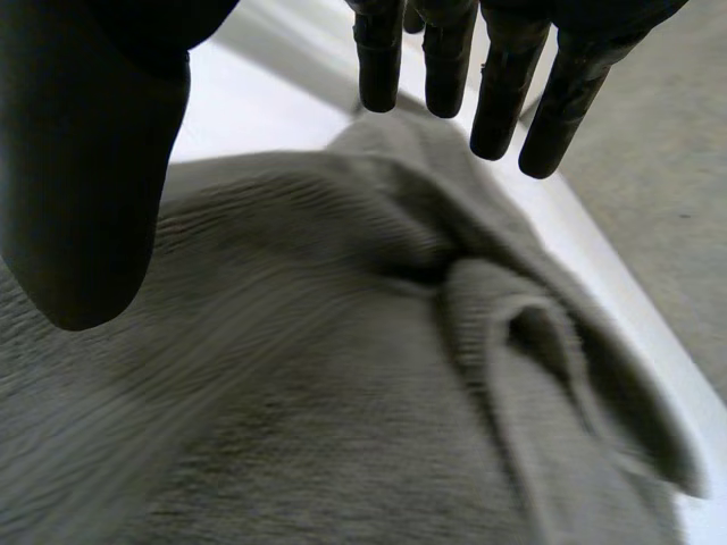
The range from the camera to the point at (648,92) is 69.3 centimeters.
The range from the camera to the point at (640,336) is 52.8 centimeters.
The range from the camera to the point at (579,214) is 70.5 centimeters.
